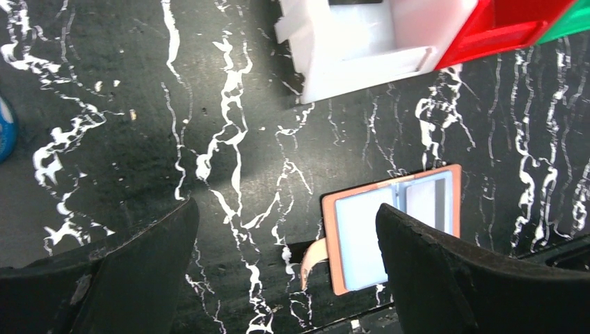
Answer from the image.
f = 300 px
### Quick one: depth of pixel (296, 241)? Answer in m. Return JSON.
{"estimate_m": 0.279}

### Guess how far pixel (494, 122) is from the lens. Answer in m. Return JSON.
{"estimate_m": 0.328}

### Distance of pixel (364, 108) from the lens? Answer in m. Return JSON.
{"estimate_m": 0.277}

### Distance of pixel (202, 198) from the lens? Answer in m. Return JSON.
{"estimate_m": 0.246}

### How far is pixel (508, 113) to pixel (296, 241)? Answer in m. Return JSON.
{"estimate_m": 0.278}

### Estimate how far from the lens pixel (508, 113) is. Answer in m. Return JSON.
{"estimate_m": 0.333}

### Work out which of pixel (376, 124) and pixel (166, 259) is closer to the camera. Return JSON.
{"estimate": "pixel (166, 259)"}

